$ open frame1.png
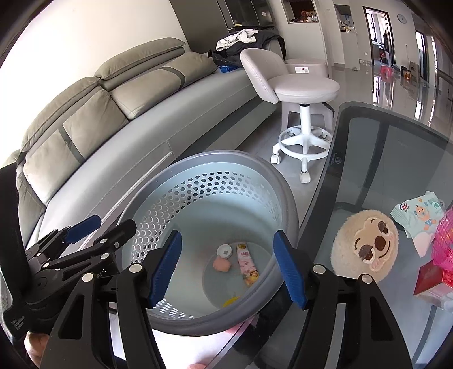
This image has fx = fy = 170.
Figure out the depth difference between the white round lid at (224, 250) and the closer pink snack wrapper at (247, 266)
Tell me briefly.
About 6 centimeters.
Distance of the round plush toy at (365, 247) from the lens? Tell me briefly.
10 centimeters from the camera.
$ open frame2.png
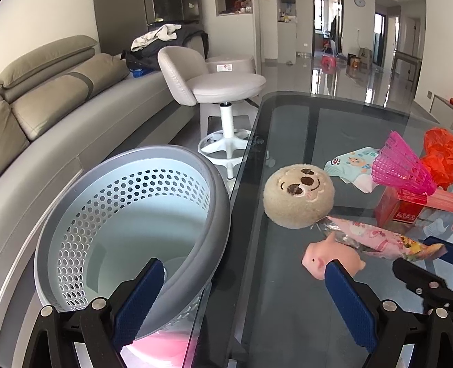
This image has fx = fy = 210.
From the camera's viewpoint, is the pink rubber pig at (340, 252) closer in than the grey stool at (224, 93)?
yes
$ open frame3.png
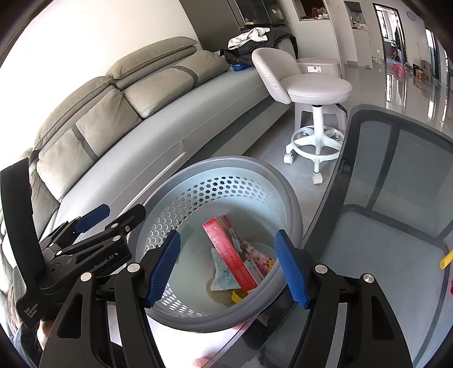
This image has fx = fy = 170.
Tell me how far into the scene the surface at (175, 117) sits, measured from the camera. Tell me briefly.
It's 54 centimeters away.
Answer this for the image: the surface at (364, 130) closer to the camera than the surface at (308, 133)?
yes
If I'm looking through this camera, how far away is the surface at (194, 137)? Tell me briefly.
Maybe 55 centimeters.
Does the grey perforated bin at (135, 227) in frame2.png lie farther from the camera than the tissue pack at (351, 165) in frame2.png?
yes
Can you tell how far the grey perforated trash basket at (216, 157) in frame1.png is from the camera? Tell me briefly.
Approximately 27 centimeters.
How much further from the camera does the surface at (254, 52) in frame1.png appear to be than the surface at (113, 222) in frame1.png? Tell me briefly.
10 centimeters more distance.
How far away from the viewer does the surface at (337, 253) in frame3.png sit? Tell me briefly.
Roughly 16 centimeters.
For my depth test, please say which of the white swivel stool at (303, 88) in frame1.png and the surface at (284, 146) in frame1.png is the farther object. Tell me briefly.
The surface at (284, 146) in frame1.png lies farther out.
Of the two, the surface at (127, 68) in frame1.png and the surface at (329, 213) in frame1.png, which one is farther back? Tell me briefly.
The surface at (127, 68) in frame1.png, by depth.
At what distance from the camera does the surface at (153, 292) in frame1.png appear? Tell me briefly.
Maybe 6 centimeters.
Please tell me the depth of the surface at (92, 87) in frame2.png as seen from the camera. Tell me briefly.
About 88 centimeters.
